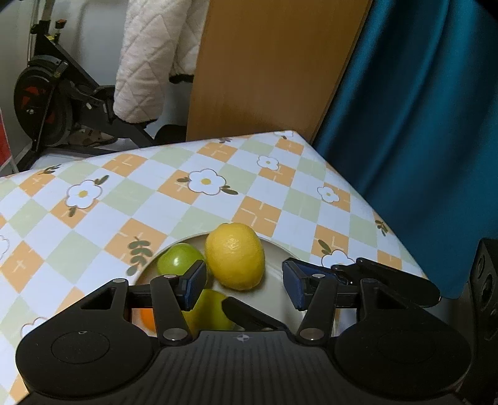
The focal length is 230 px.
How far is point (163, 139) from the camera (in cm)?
104.5
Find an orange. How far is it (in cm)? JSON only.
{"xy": [148, 319], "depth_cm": 16.0}
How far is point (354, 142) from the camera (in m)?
0.491
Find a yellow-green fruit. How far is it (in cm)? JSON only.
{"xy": [208, 314], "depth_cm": 16.1}
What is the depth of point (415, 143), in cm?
34.9
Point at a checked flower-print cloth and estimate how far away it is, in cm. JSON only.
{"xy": [199, 183], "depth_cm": 32.5}
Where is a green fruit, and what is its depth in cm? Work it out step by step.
Location: (178, 261)
Endpoints: (158, 274), (195, 247)
Size in pixels = √((195 − 158)² + (274 − 247)²) = 46 px
True size ≈ 4.0 cm
Depth = focal length × true size ÷ size in pixels = 230 × 4.0 ÷ 46 = 20.0 cm
